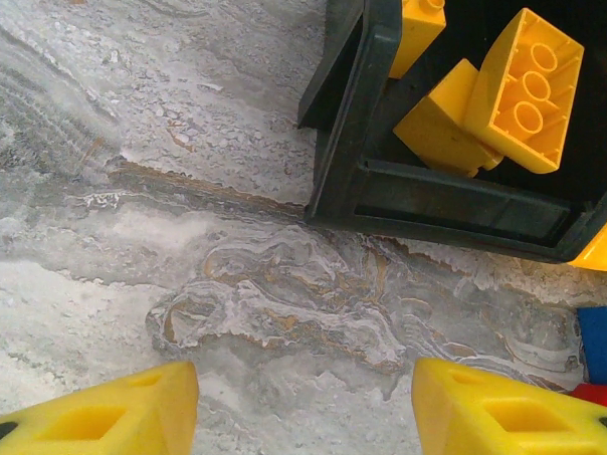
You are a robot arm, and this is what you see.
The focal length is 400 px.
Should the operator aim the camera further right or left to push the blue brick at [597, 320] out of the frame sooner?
left
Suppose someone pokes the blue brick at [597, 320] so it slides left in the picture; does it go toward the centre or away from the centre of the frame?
toward the centre
